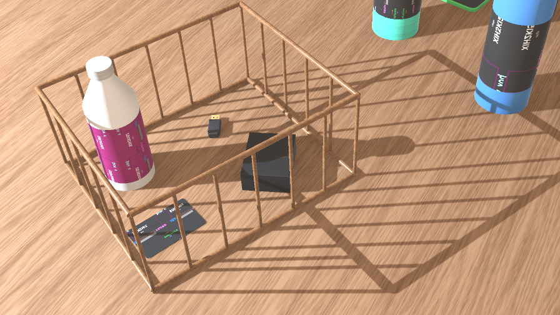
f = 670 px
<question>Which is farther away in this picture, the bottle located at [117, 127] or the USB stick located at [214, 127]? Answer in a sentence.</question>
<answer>The USB stick is deeper.</answer>
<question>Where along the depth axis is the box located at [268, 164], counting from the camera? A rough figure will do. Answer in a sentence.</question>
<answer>It's roughly 861 mm from the lens.</answer>
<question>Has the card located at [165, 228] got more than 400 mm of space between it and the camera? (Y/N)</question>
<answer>Y</answer>
